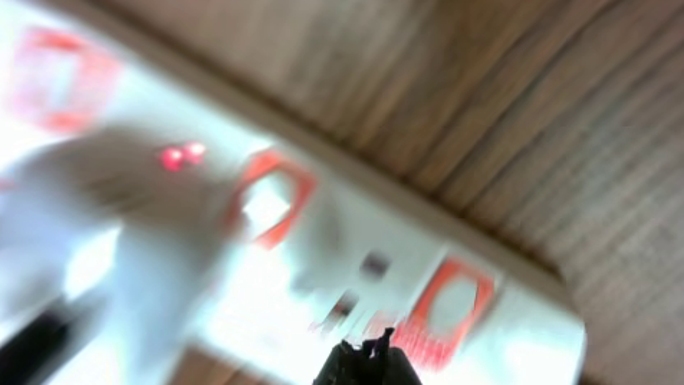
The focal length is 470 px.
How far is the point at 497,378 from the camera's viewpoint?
0.12 metres

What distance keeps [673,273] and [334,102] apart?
0.11 metres

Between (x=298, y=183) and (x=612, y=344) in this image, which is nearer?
(x=298, y=183)

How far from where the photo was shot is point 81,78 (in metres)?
0.11

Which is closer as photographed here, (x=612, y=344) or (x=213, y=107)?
(x=213, y=107)

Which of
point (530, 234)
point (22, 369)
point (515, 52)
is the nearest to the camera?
point (22, 369)

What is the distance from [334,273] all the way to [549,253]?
0.210ft

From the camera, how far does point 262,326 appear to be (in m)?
0.13

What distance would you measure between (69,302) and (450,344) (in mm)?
87

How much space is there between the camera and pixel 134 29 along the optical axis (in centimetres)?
12.0

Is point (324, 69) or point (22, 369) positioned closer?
point (22, 369)

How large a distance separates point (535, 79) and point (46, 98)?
0.11 metres

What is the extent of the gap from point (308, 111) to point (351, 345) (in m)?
0.06

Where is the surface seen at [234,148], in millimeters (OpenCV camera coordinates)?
(-25, -10, 111)

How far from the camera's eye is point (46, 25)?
0.11 meters

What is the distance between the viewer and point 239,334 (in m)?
0.13

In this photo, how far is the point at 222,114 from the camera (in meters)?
0.11

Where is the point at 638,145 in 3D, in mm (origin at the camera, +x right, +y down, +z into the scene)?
(76, -12, 113)

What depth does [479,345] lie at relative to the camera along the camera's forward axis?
119 millimetres

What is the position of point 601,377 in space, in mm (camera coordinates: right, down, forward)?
(87, 62, 149)

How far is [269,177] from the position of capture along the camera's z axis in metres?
0.11

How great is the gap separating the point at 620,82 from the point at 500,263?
5.3 cm

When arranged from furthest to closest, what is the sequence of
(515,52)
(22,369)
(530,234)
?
(530,234), (515,52), (22,369)
